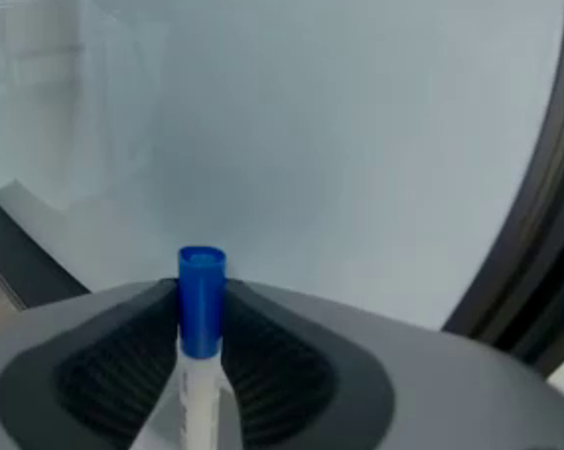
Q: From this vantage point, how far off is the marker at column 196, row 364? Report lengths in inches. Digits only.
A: 4.9
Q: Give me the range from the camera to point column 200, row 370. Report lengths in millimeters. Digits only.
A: 126
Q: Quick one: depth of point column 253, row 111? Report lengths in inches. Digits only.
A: 3.9
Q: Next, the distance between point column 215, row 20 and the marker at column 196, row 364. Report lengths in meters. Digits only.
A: 0.137
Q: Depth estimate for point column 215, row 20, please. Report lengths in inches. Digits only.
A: 3.3
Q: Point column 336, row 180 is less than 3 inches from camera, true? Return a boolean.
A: False
